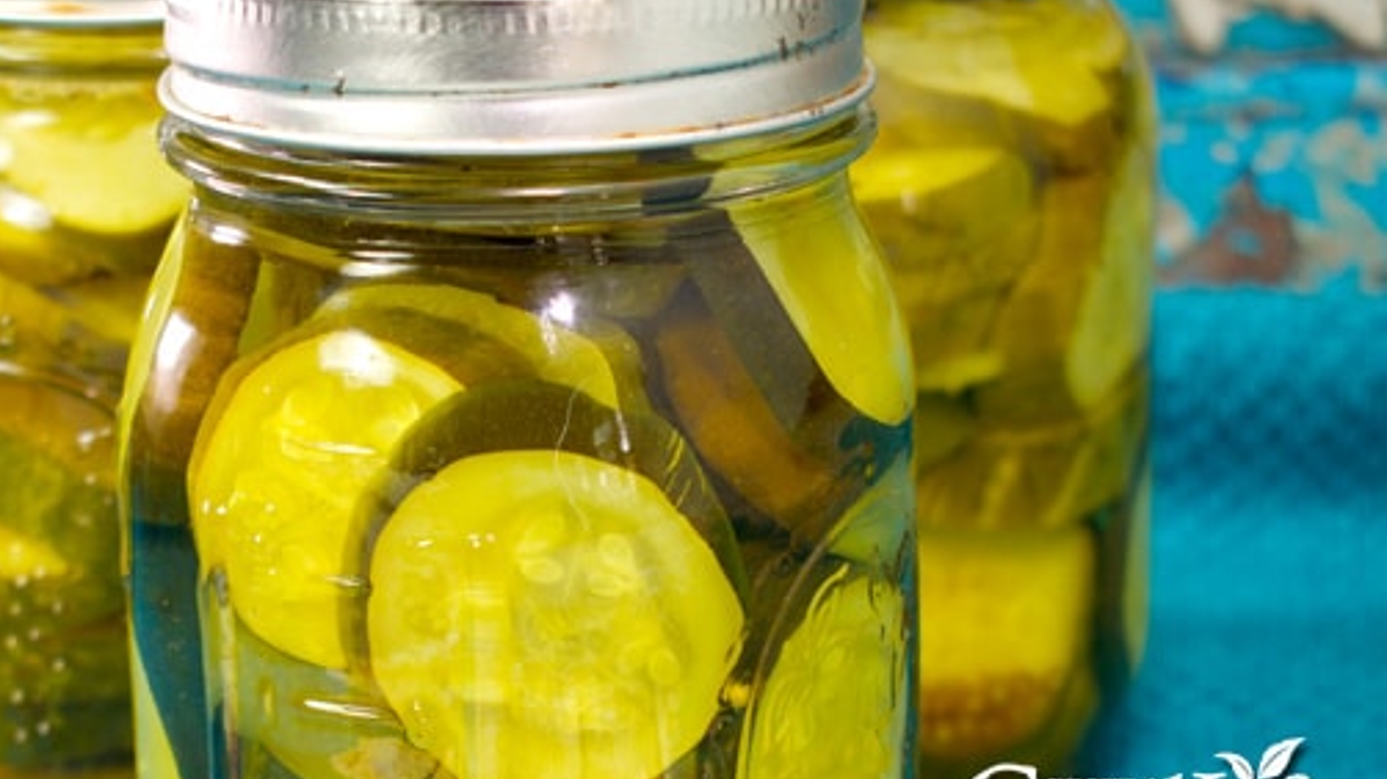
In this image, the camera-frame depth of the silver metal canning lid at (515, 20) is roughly 44.4 cm.
